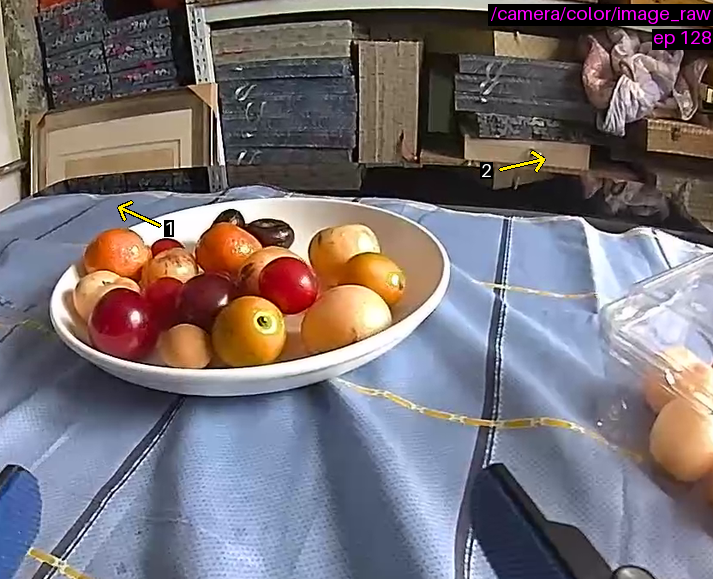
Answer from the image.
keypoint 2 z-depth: 1.31 m
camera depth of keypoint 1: 0.58 m
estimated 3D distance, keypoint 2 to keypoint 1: 1.10 m
